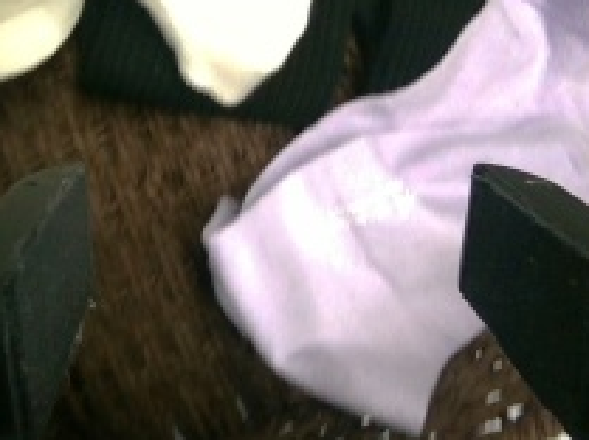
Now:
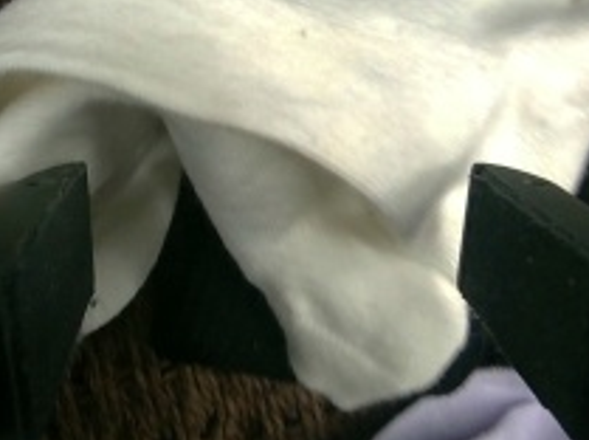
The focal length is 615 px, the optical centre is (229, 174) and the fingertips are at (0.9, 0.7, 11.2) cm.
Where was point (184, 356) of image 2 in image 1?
[104, 93]
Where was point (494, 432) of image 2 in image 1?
[357, 139]
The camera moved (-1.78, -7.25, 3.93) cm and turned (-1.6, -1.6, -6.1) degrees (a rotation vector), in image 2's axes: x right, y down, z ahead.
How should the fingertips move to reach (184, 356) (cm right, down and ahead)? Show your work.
Match in image 1: (104, 93)
Lens distortion: small
With the camera's turn undone = (104, 93) rotated by (1.6, 1.6, 6.1) degrees = (131, 64)
Disparity in y = 64 - 356 = -292 px
Pixels from centre = 64 - 174 = -110 px
Depth = (focal length * move down - pixels from centre * move ahead) / disparity = (615 * (-7.25) - (-110) * 3.93) / (-292) = (-4458.75 - (-432.3)) / (-292) = -4026.45 / (-292) = 13.8 cm
Right of the camera = (x - centre x) * depth / focal length = (184 - 229) * 13.8 / 615 = -1.0 cm
Down from the camera = (y - centre y) * depth / focal length = (356 - 174) * 13.8 / 615 = 4.1 cm
Offset = (right, down, depth) - fingertips = (-1.0, 4.1, 13.8) - (0.9, 0.7, 11.2) = (-1.9, 3.4, 2.6) cm
If I closed now, would that point be between the fingertips? no
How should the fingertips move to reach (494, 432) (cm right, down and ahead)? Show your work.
Match in image 1: (357, 139)
Lens distortion: small
With the camera's turn undone = (357, 139) rotated by (1.6, 1.6, 6.1) degrees = (379, 136)
Disparity in y = 136 - 432 = -296 px
Pixels from centre = 136 - 174 = -38 px
Depth = (focal length * move down - pixels from centre * move ahead) / disparity = (615 * (-7.25) - (-38) * 3.93) / (-296) = (-4458.75 - (-149.34)) / (-296) = -4309.41 / (-296) = 14.6 cm
Right of the camera = (x - centre x) * depth / focal length = (494 - 229) * 14.6 / 615 = 6.3 cm
Down from the camera = (y - centre y) * depth / focal length = (432 - 174) * 14.6 / 615 = 6.1 cm
Offset = (right, down, depth) - fingertips = (6.3, 6.1, 14.6) - (0.9, 0.7, 11.2) = (5.4, 5.4, 3.4) cm
If I closed now, would that point be between the fingertips? no
